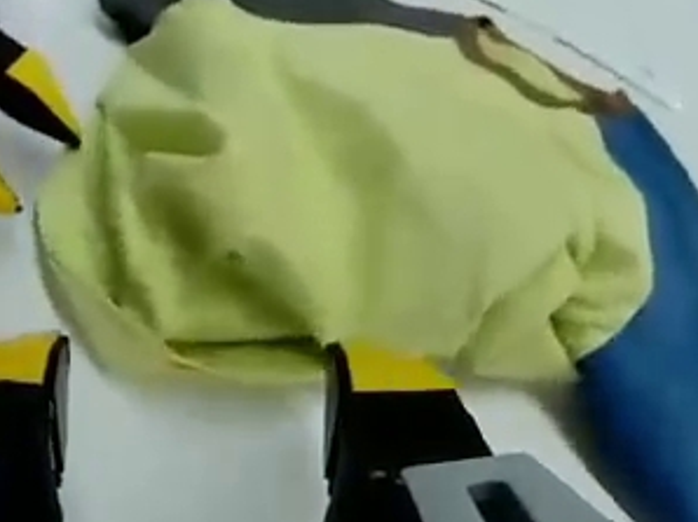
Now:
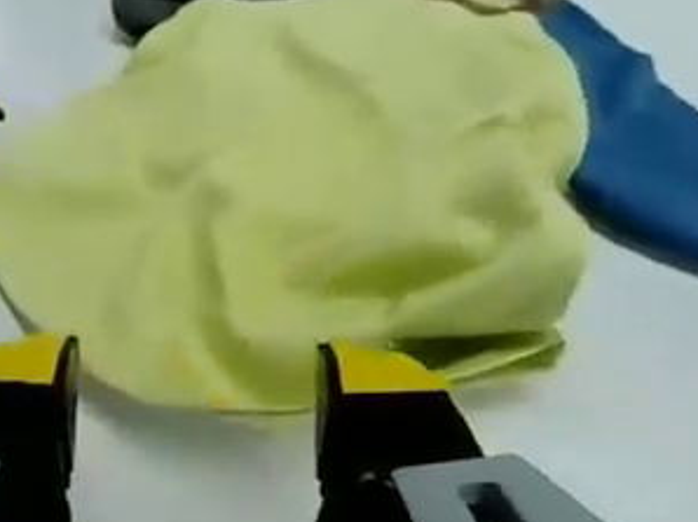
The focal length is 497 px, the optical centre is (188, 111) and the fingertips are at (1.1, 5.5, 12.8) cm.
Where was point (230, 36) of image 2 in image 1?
[227, 52]
